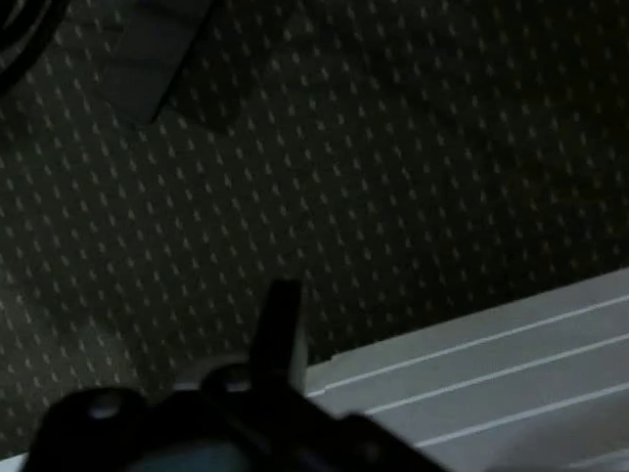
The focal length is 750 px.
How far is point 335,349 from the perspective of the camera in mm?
963

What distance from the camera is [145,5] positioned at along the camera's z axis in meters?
0.84

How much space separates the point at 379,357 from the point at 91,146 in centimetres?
47.1

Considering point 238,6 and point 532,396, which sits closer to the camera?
point 532,396

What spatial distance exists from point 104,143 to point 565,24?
0.57 metres

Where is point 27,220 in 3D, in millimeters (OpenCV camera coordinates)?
(-361, -20, 982)

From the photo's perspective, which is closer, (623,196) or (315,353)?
(623,196)

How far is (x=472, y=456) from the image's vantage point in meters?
0.49

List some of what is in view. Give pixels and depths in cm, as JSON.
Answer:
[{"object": "white radiator", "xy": [528, 376], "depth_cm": 56.1}]

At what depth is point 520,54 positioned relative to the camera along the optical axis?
2.755 feet

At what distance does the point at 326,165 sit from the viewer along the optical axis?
2.991ft

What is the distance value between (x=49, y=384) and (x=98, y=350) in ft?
0.28

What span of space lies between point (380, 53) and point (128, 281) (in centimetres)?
43.0

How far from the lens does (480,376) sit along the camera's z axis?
59.1cm

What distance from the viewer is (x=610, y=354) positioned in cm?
54.6

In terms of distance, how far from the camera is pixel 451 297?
36.28 inches

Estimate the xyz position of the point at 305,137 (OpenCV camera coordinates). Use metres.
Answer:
(-0.010, -0.119, 0.907)

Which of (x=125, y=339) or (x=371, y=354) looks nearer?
(x=371, y=354)
